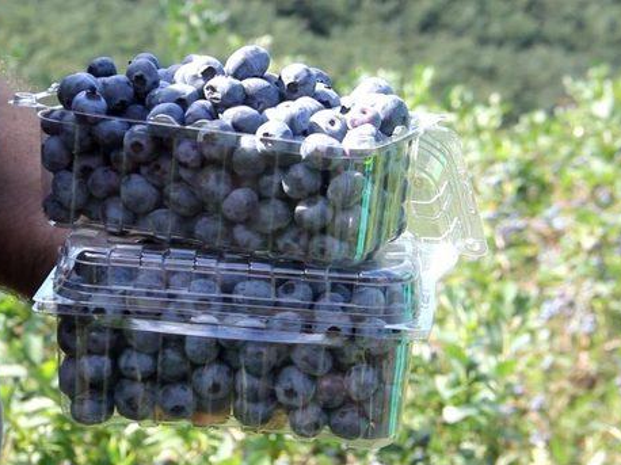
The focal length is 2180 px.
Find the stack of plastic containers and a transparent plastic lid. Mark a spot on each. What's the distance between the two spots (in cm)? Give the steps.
Stack of plastic containers: at (247, 270), depth ≈ 104.4 cm
Transparent plastic lid: at (242, 292), depth ≈ 104.5 cm
Difference in the image plane ≈ 1.1 cm
Depth difference = 104.5 - 104.4 = 0.1 cm
Distance = √(difference in the image plane² + depth difference²) = √(1.1² + 0.1²) = 1.1 cm
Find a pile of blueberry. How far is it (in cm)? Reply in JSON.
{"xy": [229, 155], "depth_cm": 102.5}
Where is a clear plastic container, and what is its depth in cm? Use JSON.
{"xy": [246, 187], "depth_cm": 102.5}
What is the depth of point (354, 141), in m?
1.021
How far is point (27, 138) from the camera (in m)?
1.309
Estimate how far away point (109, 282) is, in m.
1.065
